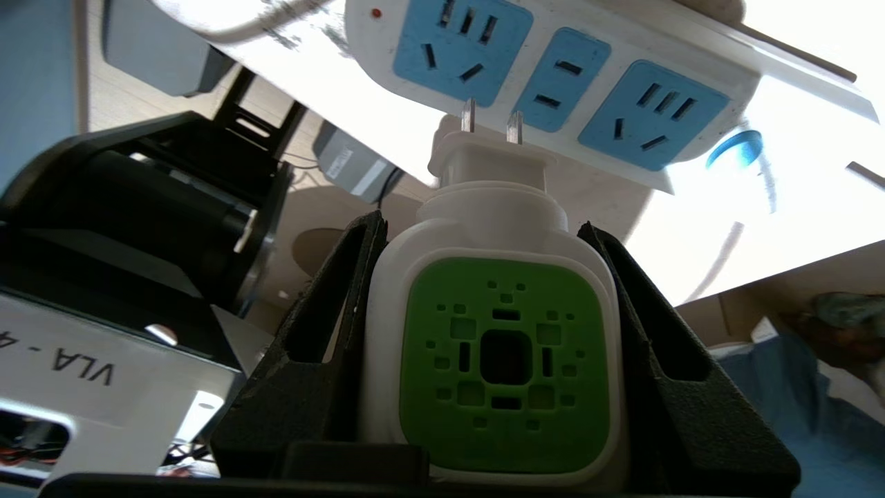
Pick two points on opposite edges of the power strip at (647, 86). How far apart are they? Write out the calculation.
Real size ≈ 14.7 cm
Edges: (382, 86), (850, 86)
Size in the image = 850 - 382 = 468 px
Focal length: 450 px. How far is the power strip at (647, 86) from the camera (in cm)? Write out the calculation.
Depth = focal length × real size / size in the image = 450 × 14.7 / 468 = 14.1 cm
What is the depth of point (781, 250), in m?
0.223
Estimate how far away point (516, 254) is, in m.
0.084
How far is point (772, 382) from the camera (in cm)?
100.5
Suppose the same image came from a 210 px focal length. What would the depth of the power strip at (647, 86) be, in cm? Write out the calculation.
Depth = focal length × real size / size in the image = 210 × 14.7 / 468 = 6.6 cm
